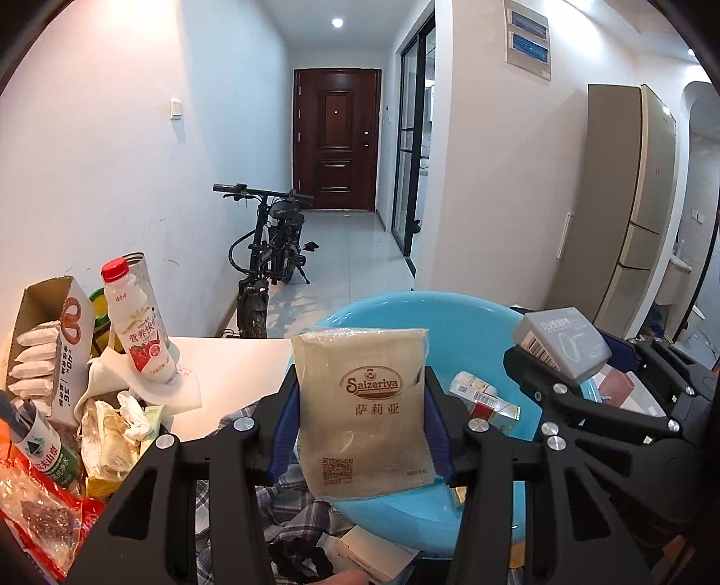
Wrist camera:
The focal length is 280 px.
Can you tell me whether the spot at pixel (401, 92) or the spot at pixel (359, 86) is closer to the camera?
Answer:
The spot at pixel (401, 92)
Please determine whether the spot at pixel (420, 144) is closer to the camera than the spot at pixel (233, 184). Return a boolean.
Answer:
False
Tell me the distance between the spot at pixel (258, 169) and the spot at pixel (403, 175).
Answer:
1.38 m
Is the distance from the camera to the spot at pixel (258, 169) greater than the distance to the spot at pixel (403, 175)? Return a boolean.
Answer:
False
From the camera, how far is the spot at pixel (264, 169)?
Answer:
2.22 m
